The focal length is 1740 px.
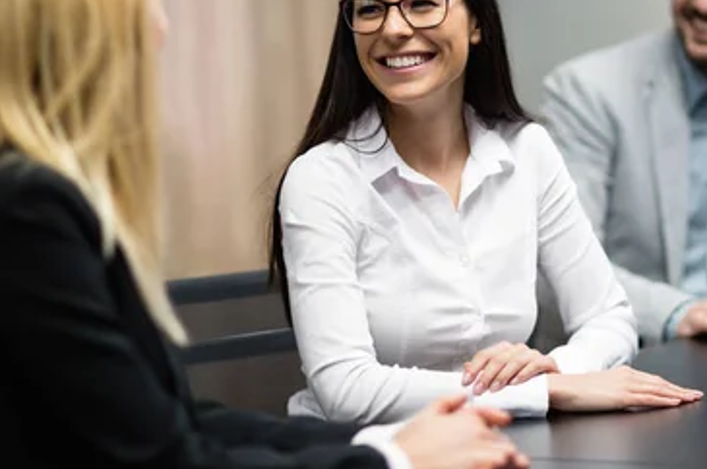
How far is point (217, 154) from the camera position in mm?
4275

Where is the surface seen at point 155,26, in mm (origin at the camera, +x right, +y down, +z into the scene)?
(-177, -186, 1563)

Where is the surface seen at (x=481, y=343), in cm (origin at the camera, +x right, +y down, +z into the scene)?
(18, 16, 252)

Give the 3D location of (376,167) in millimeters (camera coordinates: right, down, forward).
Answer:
(33, -94, 2459)

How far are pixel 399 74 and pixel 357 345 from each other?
0.40 metres

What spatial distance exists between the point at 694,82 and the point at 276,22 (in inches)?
50.6

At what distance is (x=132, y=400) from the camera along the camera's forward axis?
1.48 meters

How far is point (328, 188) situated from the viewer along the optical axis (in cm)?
240

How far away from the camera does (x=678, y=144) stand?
11.1 ft

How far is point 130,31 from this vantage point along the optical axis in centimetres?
152

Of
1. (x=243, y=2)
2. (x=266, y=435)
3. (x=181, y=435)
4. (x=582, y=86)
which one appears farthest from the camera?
(x=243, y=2)

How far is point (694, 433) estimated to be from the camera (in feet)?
6.70

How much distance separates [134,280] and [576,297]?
46.2 inches

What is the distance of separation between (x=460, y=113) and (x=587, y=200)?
2.79 ft

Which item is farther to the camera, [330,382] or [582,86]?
[582,86]

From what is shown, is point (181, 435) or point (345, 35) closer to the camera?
point (181, 435)

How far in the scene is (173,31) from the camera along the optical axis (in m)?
4.14

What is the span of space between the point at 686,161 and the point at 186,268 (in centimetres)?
140

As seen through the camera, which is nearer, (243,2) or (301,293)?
(301,293)

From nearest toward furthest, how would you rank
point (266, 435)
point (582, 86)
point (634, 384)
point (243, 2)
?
point (266, 435), point (634, 384), point (582, 86), point (243, 2)

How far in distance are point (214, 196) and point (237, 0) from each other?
0.48 metres

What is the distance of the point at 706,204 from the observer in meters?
3.41

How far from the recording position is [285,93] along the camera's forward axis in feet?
14.3
